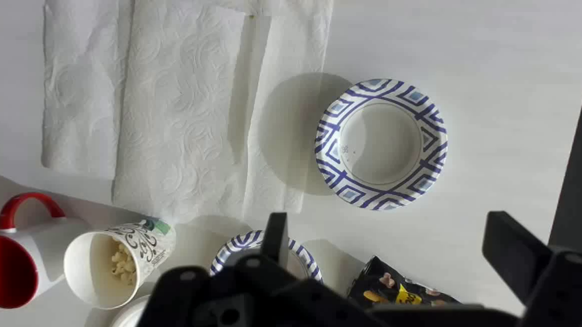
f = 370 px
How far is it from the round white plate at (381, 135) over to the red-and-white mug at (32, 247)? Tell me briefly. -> Roughly 42.0 centimetres in a straight line.
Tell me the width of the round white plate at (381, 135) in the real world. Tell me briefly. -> Looks like 14.8 centimetres.
